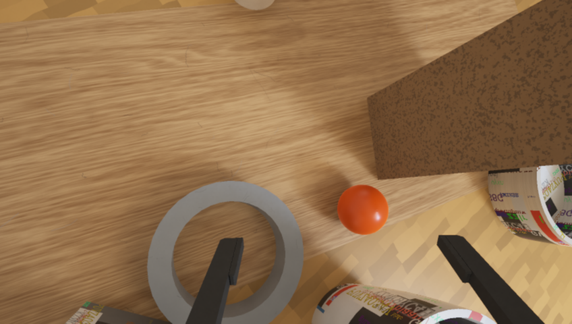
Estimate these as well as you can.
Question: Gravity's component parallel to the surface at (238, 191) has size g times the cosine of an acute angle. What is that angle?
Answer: About 90°.

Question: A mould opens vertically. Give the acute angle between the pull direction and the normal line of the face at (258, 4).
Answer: About 82°.

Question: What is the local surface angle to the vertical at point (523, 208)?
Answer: About 1°.

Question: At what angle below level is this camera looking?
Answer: About 71°.

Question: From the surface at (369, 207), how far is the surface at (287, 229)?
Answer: About 0.063 m.

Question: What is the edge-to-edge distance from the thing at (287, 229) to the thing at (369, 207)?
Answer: About 0.037 m.

